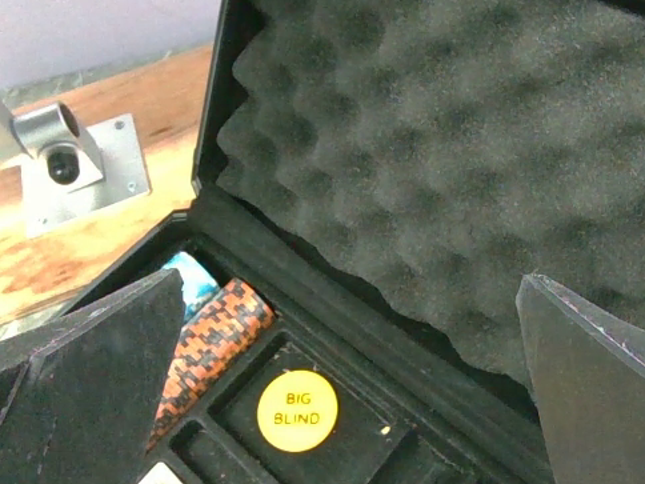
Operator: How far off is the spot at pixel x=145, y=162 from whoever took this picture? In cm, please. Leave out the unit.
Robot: 49.2
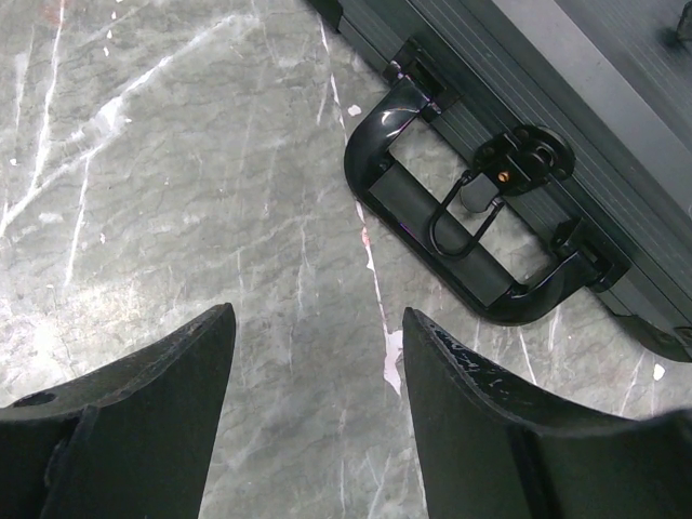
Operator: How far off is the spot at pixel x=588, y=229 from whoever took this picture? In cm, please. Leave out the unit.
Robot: 23.1
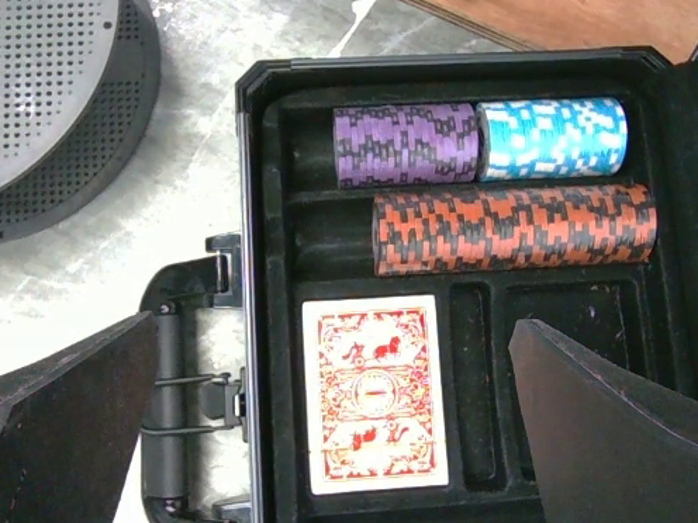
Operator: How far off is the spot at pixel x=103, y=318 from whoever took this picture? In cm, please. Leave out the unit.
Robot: 32.2
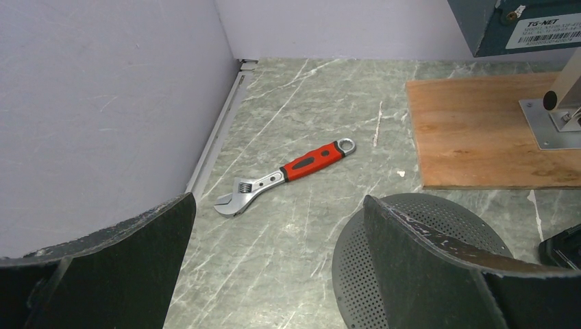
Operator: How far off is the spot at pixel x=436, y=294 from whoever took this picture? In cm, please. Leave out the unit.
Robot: 7.5
